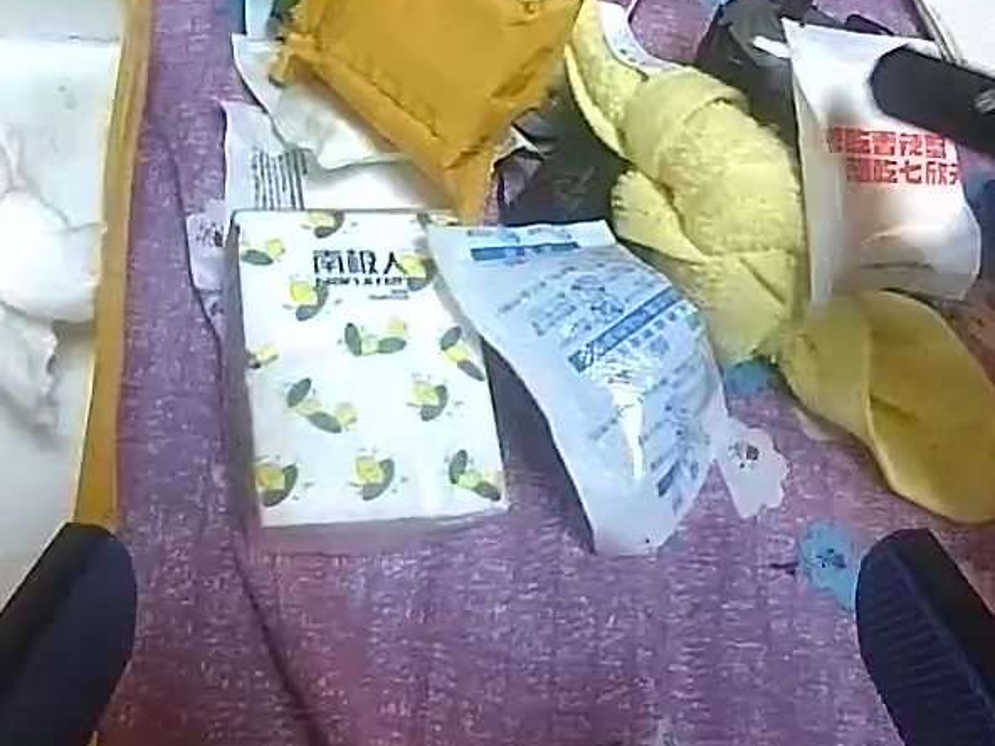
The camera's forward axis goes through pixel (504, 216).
Operator: Hey, could you tell me where the lemon-print tissue pack sits relative to the gripper camera? Give me x, y, z in centimetres, with the axes defined as x right, y down, z forward.
Robot: (-2.7, 3.1, 21.1)
